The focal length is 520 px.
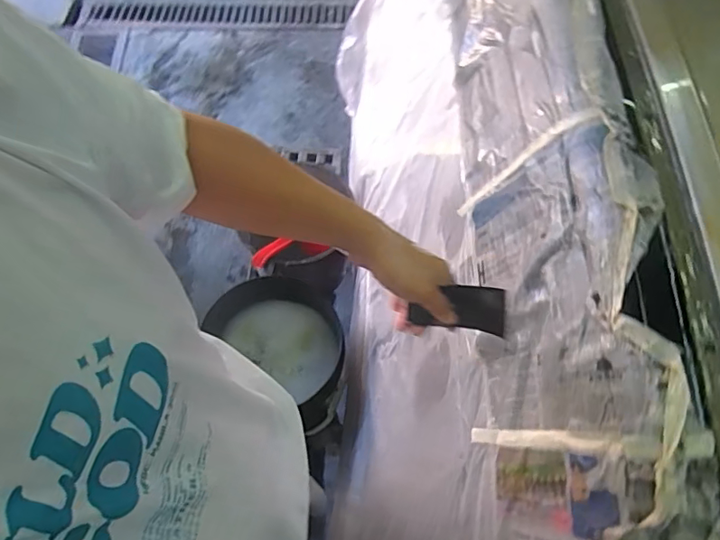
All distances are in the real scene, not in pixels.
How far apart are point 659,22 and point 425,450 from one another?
72.5cm

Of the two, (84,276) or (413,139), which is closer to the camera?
(84,276)

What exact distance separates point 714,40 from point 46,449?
867 mm

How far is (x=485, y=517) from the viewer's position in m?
0.673

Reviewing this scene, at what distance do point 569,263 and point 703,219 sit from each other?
14.3cm

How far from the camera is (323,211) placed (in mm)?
490

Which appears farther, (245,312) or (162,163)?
(245,312)

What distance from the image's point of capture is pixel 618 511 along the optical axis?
498mm

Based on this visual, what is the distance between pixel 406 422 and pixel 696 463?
48.9cm

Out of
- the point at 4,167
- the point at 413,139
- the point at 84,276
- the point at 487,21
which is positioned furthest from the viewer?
the point at 413,139

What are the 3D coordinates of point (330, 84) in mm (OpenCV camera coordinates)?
(-153, -955, 2700)

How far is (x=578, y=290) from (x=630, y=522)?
0.776 feet

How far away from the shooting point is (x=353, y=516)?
96.6cm

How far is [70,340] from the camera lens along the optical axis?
0.242 m

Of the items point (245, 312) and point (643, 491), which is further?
point (245, 312)

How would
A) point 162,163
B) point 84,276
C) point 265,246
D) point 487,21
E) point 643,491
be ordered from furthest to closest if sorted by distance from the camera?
point 265,246, point 487,21, point 643,491, point 162,163, point 84,276

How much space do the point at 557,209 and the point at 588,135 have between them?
3.74 inches

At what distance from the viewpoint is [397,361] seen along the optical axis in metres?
0.983

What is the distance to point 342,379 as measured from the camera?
49.08 inches

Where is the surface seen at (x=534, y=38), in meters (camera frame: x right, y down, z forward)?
(0.250, -0.332, 0.752)

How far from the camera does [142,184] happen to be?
363 millimetres

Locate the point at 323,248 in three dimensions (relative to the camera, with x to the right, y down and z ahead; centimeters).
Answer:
(-8.6, -5.0, 124.6)

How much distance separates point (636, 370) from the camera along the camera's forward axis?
0.517 metres
